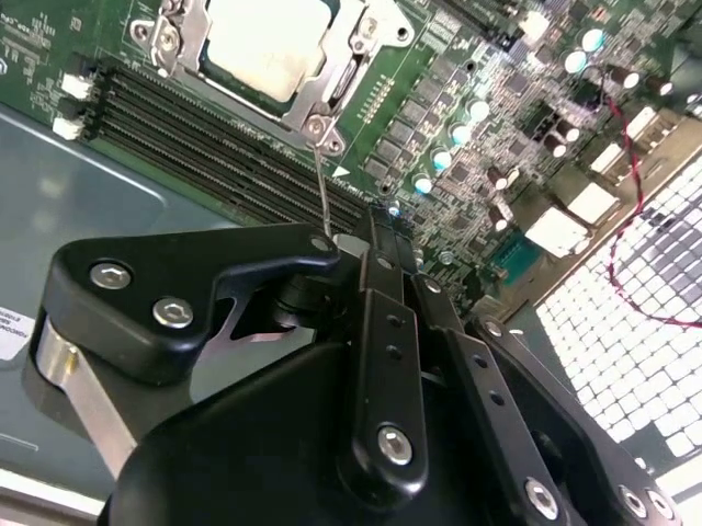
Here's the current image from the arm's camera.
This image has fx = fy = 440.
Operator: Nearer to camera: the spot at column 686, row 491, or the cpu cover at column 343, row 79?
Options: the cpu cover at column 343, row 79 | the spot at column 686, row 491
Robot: the spot at column 686, row 491
